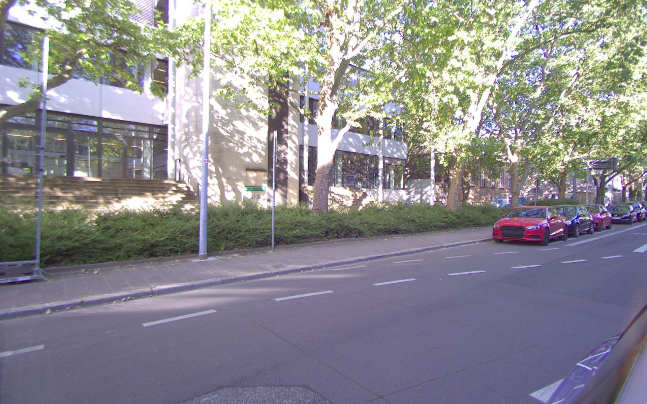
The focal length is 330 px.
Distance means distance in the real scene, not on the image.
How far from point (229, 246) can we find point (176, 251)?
1319 mm

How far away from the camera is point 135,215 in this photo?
28.4ft

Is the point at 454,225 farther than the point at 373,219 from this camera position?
Yes

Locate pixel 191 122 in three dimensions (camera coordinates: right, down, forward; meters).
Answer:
(-6.30, -3.58, 16.52)

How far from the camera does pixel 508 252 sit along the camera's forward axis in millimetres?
9967

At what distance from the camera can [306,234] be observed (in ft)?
33.8

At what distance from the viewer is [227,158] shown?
17.0 metres

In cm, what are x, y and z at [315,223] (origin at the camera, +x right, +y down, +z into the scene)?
(-12, 77, 1081)

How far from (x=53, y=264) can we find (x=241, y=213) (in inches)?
179

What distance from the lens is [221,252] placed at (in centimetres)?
848

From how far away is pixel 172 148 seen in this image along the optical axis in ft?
53.2

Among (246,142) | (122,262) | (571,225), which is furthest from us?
(246,142)

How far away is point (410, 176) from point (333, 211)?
3556 cm

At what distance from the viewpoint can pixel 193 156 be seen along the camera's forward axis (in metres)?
16.5

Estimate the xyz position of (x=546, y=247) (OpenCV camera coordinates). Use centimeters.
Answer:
(755, 157, 1112)

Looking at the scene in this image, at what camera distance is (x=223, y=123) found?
16892 mm

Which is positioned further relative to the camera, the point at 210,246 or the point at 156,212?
the point at 156,212

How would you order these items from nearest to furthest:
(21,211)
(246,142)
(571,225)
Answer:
(21,211)
(571,225)
(246,142)

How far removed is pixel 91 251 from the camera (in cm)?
685

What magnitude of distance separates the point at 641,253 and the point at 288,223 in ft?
33.8

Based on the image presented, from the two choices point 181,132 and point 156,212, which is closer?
point 156,212

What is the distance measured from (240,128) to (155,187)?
200 inches

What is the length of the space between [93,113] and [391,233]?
637 inches
